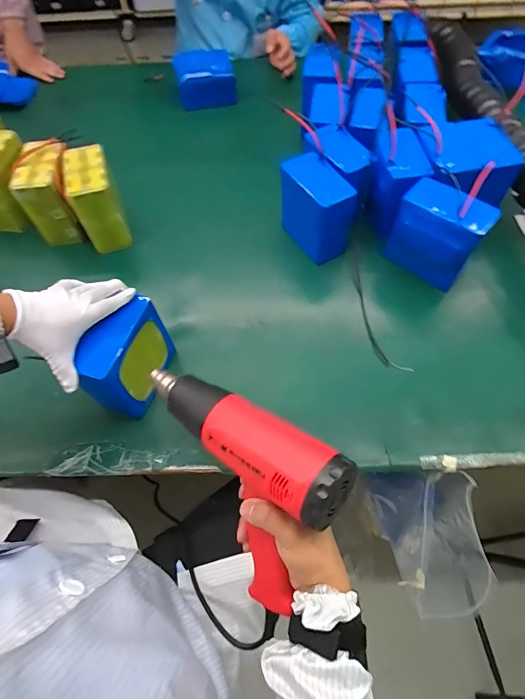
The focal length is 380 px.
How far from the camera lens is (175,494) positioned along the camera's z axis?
2.623 feet

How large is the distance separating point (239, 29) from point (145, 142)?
18.22 inches

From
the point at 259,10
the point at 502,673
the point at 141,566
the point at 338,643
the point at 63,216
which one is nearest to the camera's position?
the point at 338,643

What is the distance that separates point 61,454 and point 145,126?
1.033m

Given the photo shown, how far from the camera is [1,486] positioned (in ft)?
2.029

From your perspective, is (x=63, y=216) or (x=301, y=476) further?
(x=63, y=216)

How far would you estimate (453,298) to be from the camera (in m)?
0.700

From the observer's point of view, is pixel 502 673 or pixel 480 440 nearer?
pixel 480 440

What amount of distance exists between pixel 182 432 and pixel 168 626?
0.293m

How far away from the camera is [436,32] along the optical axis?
3.352 feet

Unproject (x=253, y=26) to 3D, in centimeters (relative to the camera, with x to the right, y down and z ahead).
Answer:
(-2.8, -98.1, 115.9)

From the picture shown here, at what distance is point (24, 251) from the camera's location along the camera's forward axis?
0.842 meters

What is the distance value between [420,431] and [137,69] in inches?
46.83

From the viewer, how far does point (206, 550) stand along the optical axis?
0.550 meters

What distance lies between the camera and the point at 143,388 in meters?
0.591

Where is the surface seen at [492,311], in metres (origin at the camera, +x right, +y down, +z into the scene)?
(0.410, -0.068, 0.680)

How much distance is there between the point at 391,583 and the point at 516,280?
873mm

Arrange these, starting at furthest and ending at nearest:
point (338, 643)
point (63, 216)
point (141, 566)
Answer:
point (63, 216)
point (141, 566)
point (338, 643)

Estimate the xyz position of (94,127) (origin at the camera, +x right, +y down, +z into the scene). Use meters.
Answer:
(-0.507, -0.669, 1.149)

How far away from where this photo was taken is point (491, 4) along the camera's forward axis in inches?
74.69

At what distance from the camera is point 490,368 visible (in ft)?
2.076

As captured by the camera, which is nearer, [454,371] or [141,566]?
[141,566]

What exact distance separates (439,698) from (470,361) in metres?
0.923
